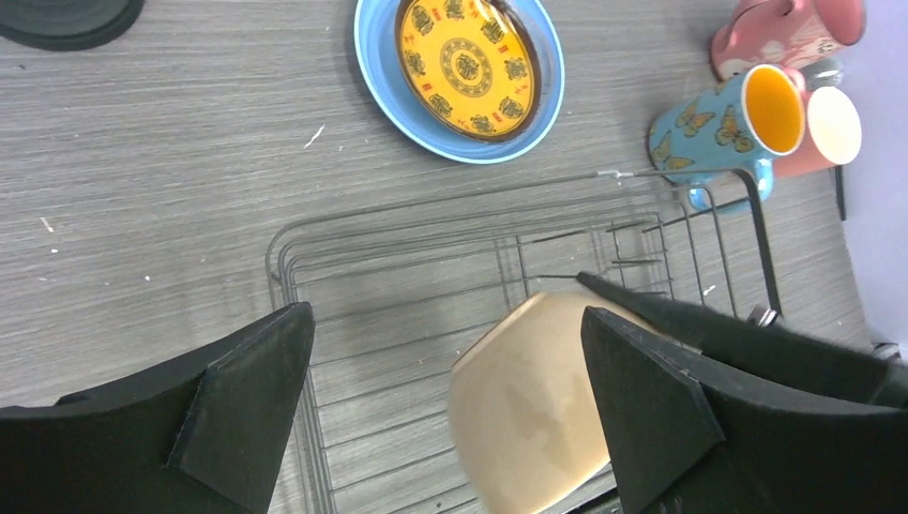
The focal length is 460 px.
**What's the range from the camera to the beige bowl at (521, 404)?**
I'd say 19.3 cm.

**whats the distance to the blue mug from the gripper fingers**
It's 39.4 cm.

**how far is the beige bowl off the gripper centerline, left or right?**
3.2 cm right, approximately.

